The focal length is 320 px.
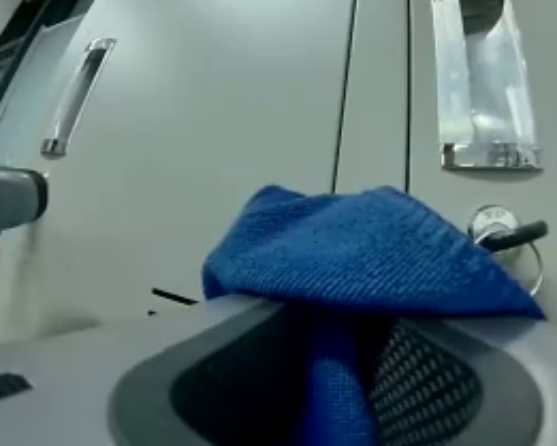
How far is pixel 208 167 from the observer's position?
0.572 feet

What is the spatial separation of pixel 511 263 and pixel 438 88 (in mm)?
86

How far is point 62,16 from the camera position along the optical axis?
2341 millimetres

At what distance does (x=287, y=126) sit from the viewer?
6.29 inches

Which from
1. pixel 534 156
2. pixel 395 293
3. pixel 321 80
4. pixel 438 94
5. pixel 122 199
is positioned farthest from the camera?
pixel 122 199

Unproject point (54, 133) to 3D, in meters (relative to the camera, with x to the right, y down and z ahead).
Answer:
(-0.191, -0.065, 0.243)

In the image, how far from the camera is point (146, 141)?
0.197 m

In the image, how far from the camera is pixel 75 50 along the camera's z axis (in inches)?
10.49

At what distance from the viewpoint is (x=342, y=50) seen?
15.5 centimetres

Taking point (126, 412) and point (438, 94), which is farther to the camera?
point (438, 94)

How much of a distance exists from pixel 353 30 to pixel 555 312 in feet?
0.556

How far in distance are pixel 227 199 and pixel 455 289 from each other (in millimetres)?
116

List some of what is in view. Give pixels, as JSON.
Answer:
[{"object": "key", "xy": [517, 229]}]

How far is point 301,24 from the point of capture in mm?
169

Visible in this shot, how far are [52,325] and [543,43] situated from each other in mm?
333

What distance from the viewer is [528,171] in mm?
111

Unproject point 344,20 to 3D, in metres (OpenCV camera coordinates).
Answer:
(0.036, -0.115, 0.158)

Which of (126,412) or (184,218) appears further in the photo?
(184,218)
